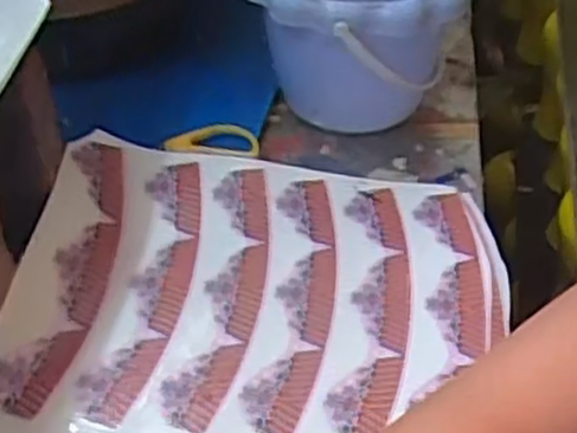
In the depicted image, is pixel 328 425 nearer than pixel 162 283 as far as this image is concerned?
Yes

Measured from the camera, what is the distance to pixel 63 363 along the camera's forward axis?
475mm

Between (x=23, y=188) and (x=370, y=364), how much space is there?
215 millimetres

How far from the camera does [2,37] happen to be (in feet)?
1.549

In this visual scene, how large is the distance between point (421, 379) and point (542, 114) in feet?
2.733

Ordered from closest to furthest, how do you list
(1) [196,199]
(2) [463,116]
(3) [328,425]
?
(3) [328,425] < (1) [196,199] < (2) [463,116]

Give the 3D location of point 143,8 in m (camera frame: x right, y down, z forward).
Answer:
(-0.108, -0.155, 0.678)

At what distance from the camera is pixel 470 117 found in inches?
26.22

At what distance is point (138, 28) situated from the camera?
0.692 metres

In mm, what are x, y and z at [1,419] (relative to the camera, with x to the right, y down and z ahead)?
(-146, 105, 445)

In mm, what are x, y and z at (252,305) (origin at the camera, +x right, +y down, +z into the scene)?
(-21, 53, 509)

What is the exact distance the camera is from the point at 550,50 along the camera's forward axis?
4.485 feet

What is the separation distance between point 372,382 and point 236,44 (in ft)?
1.449

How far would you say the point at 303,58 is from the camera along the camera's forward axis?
604mm

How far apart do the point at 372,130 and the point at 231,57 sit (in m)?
0.221

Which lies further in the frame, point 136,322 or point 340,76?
point 340,76

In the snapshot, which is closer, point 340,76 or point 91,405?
point 91,405

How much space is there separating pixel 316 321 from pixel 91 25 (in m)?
0.299

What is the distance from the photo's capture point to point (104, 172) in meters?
0.577

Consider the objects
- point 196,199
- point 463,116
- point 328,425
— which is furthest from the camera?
point 463,116

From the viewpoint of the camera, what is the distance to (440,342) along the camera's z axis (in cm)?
48.7

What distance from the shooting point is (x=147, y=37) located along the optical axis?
0.709 m

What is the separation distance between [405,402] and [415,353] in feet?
0.113
